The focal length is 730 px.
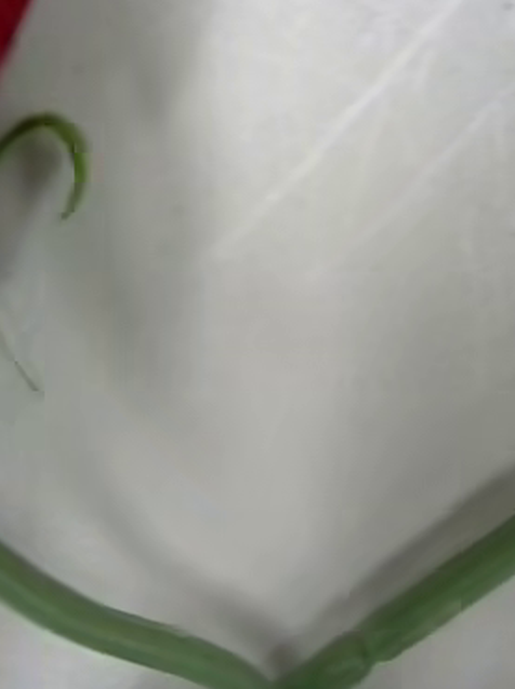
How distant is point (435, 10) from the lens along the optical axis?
0.07 m

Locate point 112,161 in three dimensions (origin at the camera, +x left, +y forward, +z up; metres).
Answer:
(0.014, 0.074, 0.018)

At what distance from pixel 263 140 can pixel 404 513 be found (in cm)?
4.3

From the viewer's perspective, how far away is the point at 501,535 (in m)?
0.08

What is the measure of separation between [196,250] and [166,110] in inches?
0.54

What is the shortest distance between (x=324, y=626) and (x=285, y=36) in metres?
0.07

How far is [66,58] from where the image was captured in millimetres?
72

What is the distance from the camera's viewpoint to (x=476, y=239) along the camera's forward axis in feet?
0.24

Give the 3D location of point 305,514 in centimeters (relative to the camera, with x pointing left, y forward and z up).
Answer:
(-0.6, 8.3, -2.0)

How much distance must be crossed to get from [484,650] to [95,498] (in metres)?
0.05

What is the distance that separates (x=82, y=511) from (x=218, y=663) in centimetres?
2.5

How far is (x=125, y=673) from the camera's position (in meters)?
0.09

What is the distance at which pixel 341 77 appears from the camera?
0.232 ft

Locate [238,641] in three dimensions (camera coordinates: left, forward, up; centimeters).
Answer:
(0.2, 8.8, -3.7)

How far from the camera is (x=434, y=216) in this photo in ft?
0.24

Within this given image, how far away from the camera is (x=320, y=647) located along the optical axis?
87mm

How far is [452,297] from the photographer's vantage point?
2.95 inches

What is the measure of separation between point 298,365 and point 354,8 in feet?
0.12
